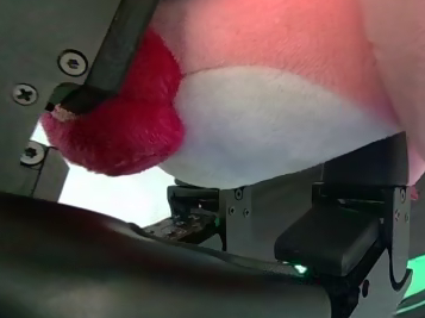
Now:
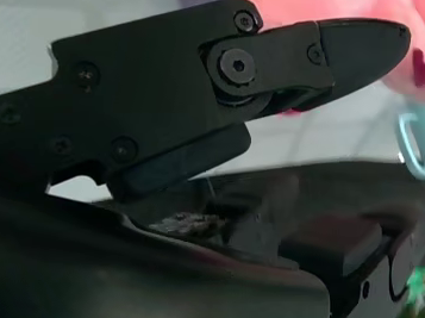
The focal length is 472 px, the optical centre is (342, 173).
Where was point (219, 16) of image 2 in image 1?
moved
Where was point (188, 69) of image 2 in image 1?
moved
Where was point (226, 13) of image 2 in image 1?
moved
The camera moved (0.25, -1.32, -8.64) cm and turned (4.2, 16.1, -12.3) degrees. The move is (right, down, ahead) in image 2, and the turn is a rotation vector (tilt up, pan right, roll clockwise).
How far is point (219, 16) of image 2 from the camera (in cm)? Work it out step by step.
Same point in image 1: it moved, so can't triangulate
Depth ≈ 8.6 cm
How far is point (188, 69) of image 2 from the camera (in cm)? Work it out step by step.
Same point in image 1: it moved, so can't triangulate
Depth ≈ 8.1 cm
